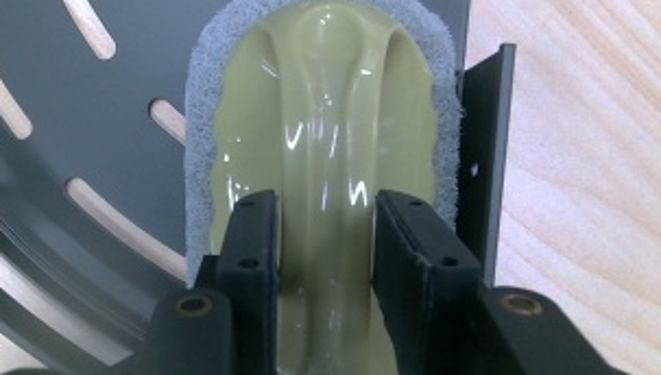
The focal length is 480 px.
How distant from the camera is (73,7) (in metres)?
0.156

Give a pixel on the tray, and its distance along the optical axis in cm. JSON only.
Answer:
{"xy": [42, 73], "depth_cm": 15.6}

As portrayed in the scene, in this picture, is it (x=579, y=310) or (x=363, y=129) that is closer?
(x=363, y=129)

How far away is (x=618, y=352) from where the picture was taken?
6.86 inches

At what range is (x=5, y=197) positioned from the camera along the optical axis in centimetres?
15.6

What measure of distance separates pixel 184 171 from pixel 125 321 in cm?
5.8

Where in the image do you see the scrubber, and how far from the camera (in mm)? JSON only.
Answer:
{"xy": [319, 105], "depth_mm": 100}

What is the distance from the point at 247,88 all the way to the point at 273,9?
0.088ft

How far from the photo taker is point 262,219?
89 mm

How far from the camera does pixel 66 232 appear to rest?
0.159 m

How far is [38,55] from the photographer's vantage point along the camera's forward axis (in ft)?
0.511

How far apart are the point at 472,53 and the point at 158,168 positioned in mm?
113

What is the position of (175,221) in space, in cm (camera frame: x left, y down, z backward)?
(5.5, 1.2, -16.2)

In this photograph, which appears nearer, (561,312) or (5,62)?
(561,312)

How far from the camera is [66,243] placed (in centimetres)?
15.9

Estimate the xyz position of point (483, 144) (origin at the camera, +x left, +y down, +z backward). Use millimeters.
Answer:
(-40, -11, -131)

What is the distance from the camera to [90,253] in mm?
160

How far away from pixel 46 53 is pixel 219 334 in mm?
142

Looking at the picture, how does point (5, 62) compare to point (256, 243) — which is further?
point (5, 62)
